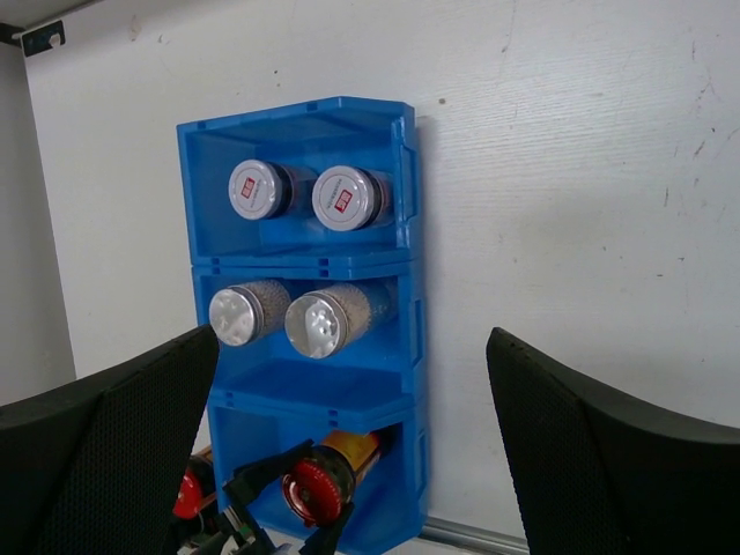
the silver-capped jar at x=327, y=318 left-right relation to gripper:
left
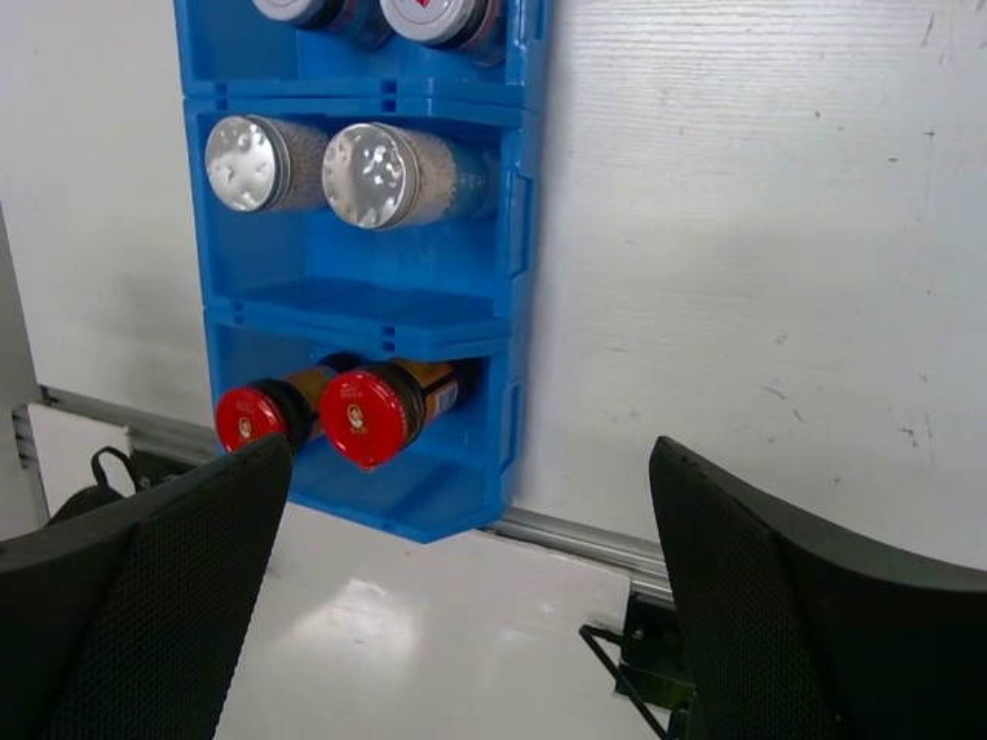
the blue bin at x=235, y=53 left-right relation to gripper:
left
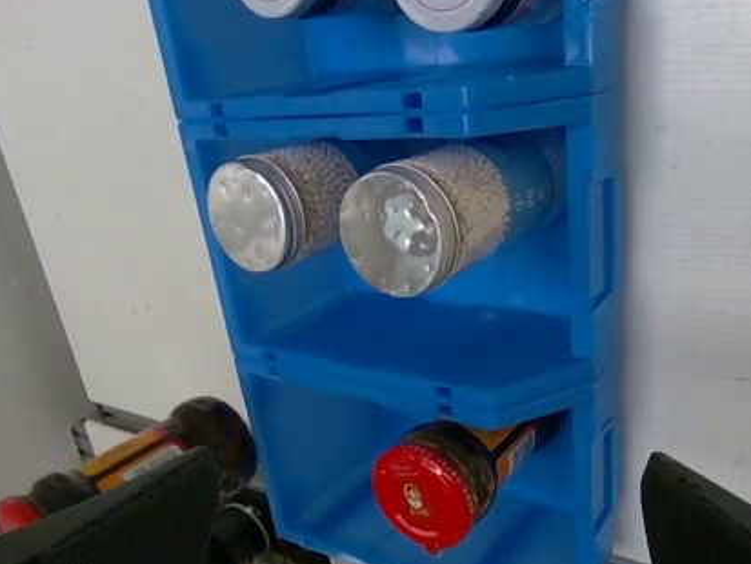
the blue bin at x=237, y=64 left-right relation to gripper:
left
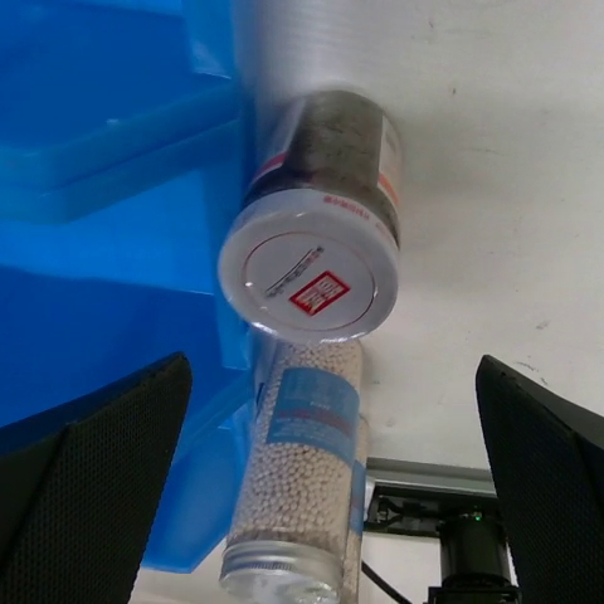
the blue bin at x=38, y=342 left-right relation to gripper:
left
